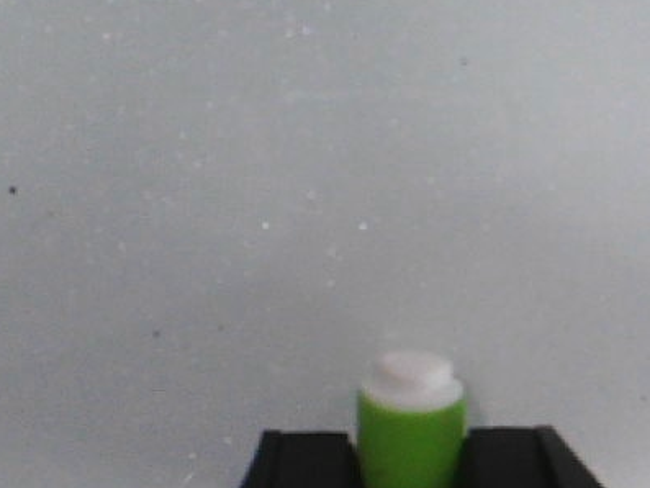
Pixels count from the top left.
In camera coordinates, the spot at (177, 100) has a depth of 12.3 centimeters.
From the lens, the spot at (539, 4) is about 11.6 centimeters away.
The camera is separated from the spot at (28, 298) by 13.0 centimeters.
